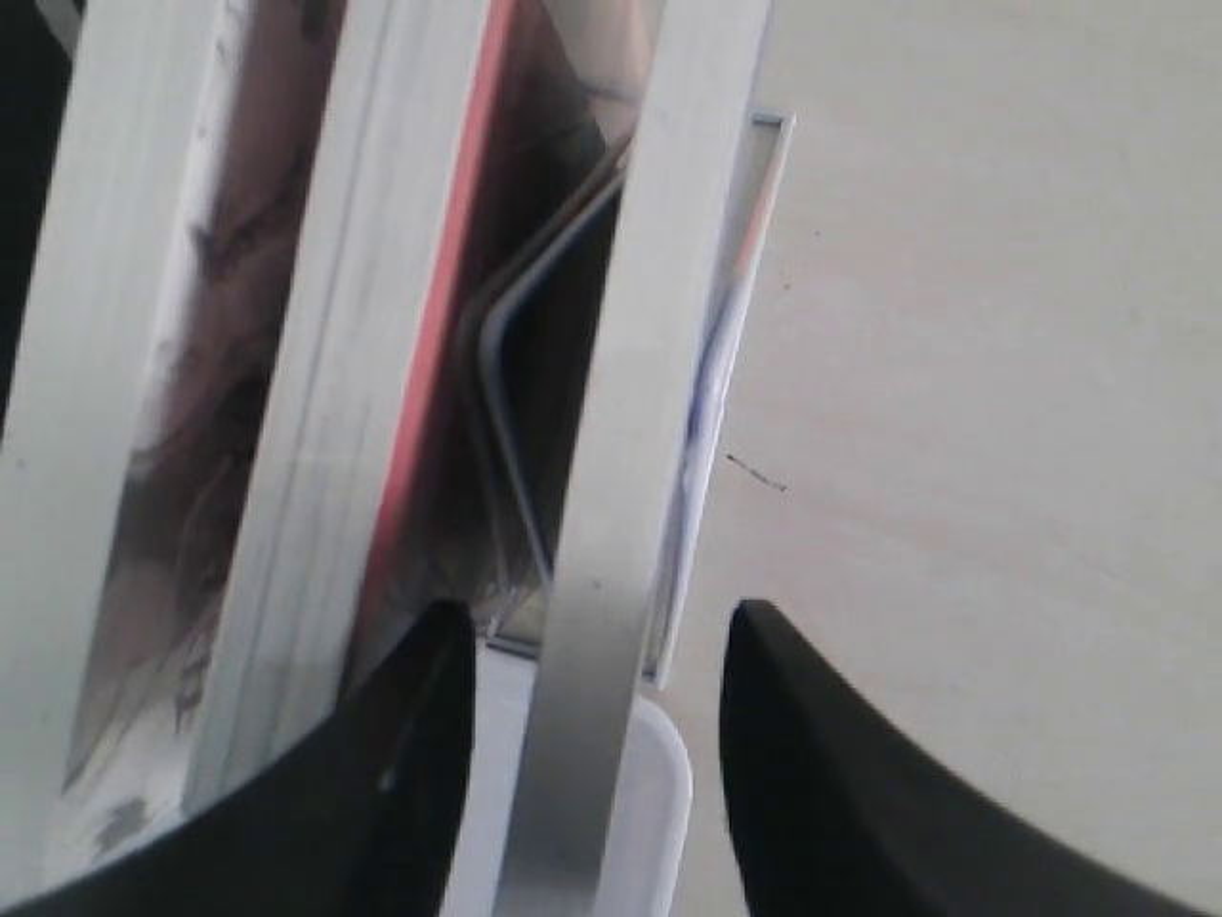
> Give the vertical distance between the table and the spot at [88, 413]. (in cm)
20.9 cm.
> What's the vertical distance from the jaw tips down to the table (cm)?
19.3 cm.
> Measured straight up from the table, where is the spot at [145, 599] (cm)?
19.9 cm.
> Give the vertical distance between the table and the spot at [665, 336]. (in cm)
20.8 cm.
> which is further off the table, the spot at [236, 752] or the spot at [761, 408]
The spot at [236, 752].
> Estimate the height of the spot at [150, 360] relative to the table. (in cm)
20.8 cm.
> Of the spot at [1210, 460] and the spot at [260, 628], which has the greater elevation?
The spot at [260, 628].
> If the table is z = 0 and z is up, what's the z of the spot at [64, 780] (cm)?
20.7 cm.
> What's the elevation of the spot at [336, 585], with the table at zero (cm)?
20.9 cm.
